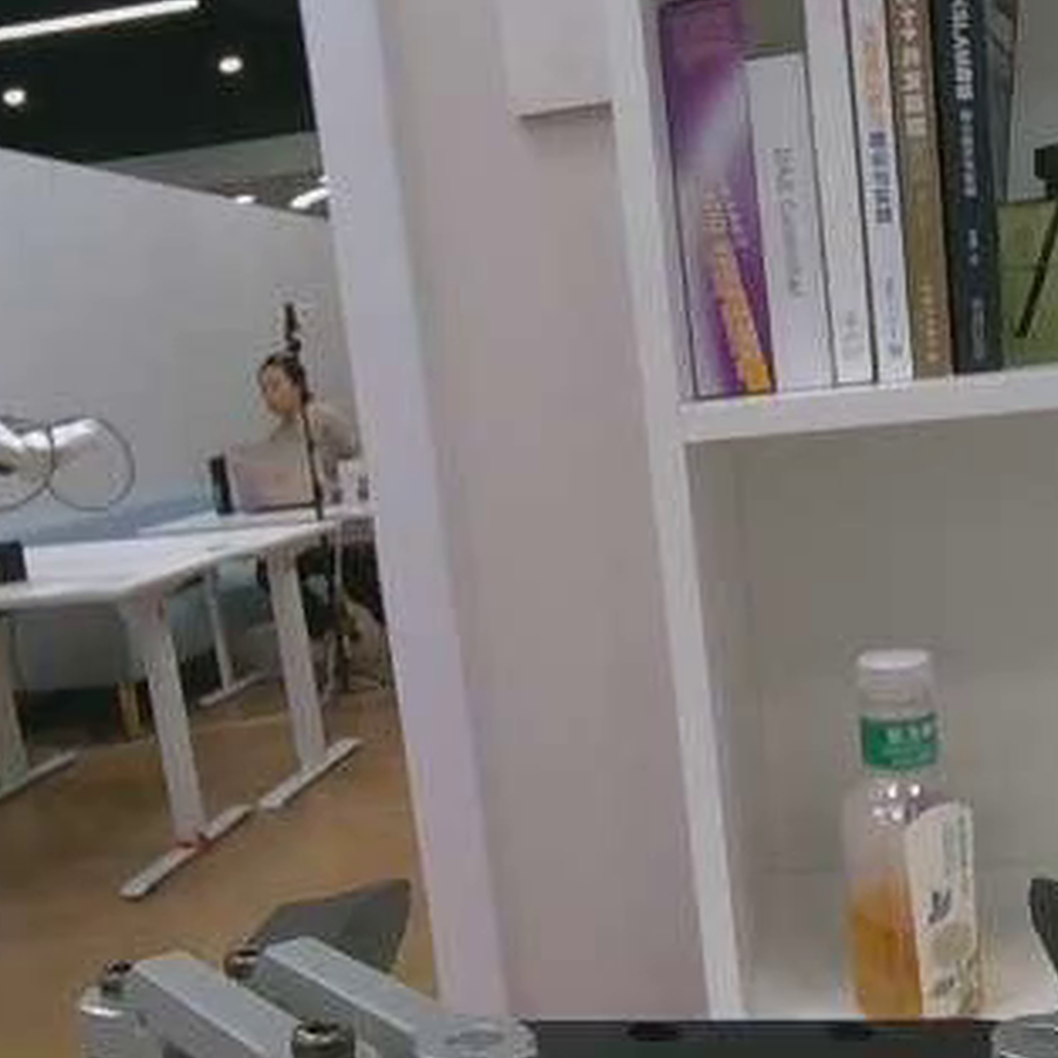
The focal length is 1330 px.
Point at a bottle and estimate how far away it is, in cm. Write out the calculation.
Pixel: (907, 836)
Edge pixels: (841, 838), (973, 829)
Size in pixels = √((973 - 841)² + (838 - 829)²) = 132 px
Physical size ≈ 6.9 cm
Distance from the camera = focal length · physical size / size in pixels = 1330 · 6.9 / 132 = 69.5 cm
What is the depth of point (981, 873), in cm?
91.5
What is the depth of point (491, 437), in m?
0.928
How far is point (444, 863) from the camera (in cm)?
97.8
